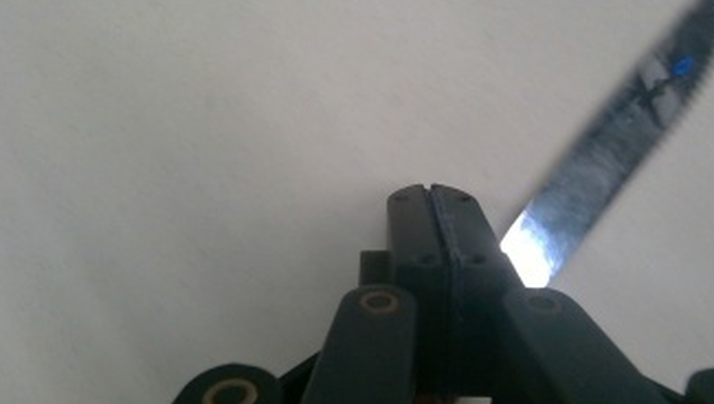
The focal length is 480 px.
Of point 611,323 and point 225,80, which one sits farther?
point 225,80

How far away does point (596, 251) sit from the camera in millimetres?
106

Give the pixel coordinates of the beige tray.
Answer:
[137,99]

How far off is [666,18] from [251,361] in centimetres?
12.9

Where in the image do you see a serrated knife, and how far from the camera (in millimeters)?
(620,141), 109 millimeters

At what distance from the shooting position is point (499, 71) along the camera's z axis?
11.5 centimetres

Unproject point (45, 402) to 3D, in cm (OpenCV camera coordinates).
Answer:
(-7.3, 4.7, 11.6)

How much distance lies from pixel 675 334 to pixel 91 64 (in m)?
0.158

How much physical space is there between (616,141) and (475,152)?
0.033 m

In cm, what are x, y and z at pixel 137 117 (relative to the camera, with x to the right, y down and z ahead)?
(-5.6, -2.2, 12.5)

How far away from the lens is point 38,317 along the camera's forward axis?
0.392 feet

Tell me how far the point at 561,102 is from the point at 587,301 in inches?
1.86

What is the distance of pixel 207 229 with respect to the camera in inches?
4.63

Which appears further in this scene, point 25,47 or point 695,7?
point 25,47

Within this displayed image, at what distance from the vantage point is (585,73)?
11.2cm

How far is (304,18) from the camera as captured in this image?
12.3 cm

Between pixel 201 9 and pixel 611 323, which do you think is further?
pixel 201 9

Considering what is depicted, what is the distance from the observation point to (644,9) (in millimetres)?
113

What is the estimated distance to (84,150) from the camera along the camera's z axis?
12.6 centimetres
